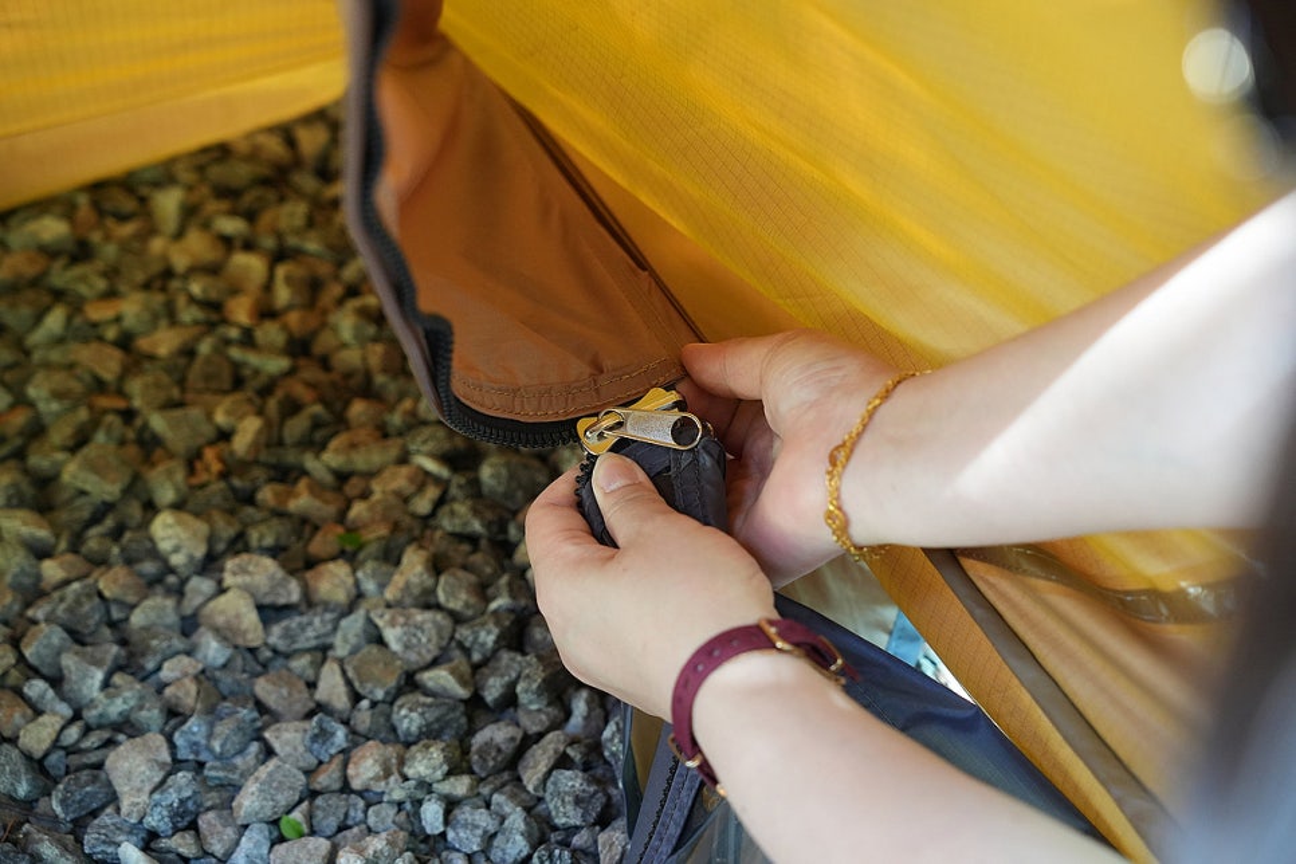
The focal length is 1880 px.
The real-world width of the gray rock at (415, 633) is close to 3 cm.
The longest measurement of the zipper slider is around 4 cm.
Checking the gray rock at (415, 633) against the zipper slider, the farther from the camera turns out to be the gray rock.
From where the picture was taken, the gold chain bracelet is about 59 cm away.
